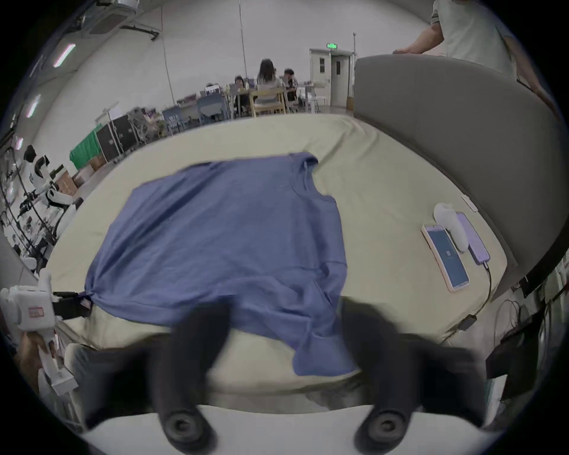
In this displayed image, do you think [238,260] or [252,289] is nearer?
[252,289]

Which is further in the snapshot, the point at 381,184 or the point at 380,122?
the point at 380,122

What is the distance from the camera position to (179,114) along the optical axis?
91.95 inches

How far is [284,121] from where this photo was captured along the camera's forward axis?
0.937 meters

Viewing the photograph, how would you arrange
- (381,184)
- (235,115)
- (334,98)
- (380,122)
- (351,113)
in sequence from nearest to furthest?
1. (381,184)
2. (380,122)
3. (235,115)
4. (351,113)
5. (334,98)

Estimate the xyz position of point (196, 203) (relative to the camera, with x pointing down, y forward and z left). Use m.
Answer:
(-0.057, 0.366, 0.209)

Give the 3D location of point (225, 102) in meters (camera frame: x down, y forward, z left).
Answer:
(-2.194, 2.294, 1.032)

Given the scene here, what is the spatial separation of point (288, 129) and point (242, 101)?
3.658 metres

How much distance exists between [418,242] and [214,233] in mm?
396

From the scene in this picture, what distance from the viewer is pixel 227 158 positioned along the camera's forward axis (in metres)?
0.553

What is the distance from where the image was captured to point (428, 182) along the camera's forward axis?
413mm

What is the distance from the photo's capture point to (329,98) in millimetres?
4630

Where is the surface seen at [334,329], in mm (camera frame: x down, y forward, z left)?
(125, 177, -61)

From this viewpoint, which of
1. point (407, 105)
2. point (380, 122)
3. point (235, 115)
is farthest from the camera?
point (235, 115)

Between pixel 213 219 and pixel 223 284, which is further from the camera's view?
pixel 213 219

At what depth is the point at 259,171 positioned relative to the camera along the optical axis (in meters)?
0.436

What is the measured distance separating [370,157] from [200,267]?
0.601m

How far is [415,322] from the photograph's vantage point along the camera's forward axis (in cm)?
17.2

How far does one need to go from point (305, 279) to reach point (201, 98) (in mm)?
3182

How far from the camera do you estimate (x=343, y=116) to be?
106.1 centimetres

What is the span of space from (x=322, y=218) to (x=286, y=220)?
64 millimetres

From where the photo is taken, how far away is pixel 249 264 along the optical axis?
251mm

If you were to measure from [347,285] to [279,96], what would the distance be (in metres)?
3.069
